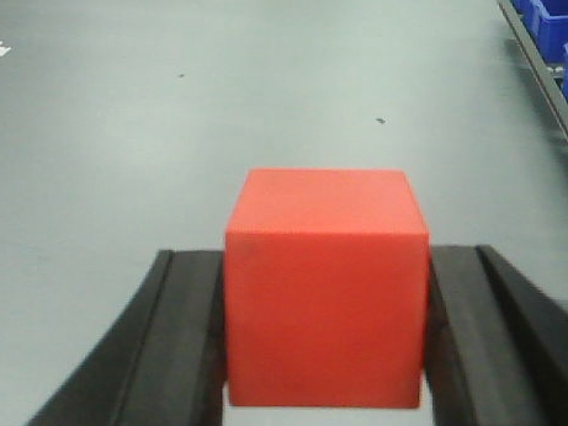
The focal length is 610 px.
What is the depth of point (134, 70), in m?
2.137
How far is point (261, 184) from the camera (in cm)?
12.4
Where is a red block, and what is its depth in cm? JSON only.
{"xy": [327, 255], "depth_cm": 10.4}
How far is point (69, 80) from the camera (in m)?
2.058
